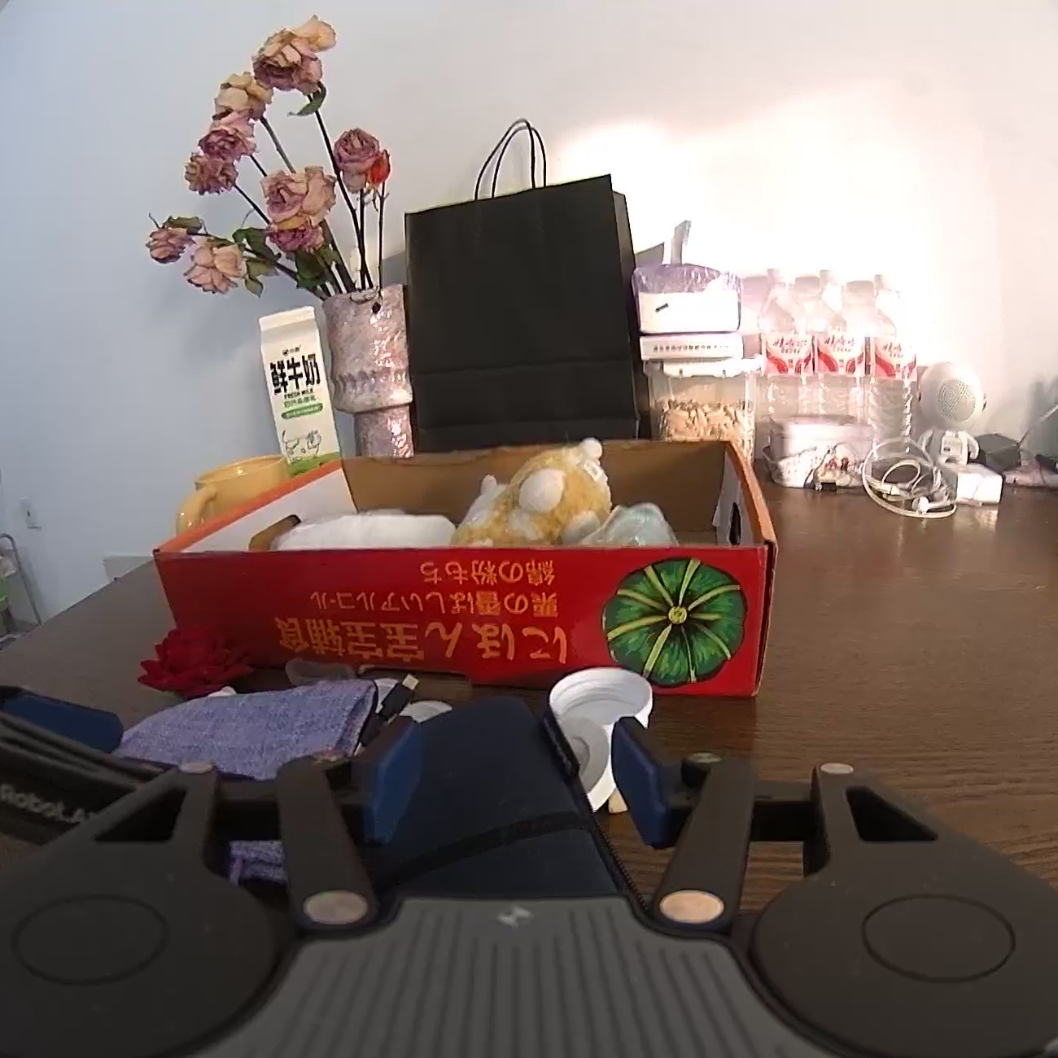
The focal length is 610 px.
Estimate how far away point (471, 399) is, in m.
0.650
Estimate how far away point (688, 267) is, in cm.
49.9
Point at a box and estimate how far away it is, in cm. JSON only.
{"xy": [679, 615], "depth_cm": 23.7}
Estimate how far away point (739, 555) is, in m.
0.220
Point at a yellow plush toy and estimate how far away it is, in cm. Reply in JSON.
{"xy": [557, 497], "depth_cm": 29.2}
